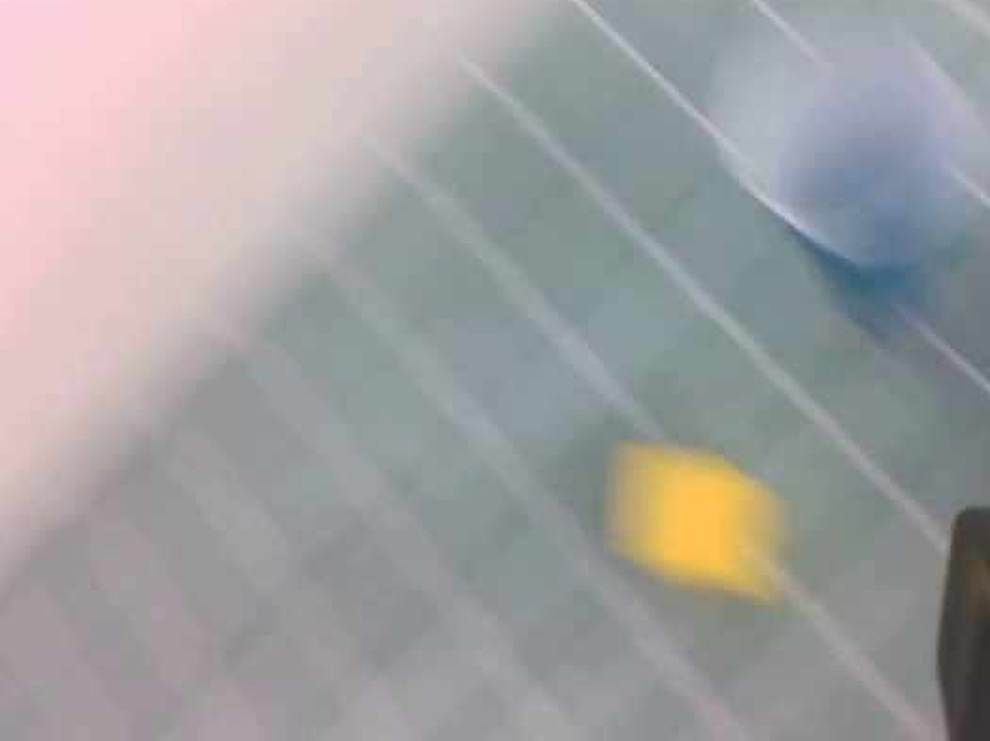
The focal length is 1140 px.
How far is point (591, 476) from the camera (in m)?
0.454
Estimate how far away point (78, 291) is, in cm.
43.1
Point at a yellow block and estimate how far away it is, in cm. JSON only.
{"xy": [693, 519], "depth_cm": 42.6}
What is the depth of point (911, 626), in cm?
40.3
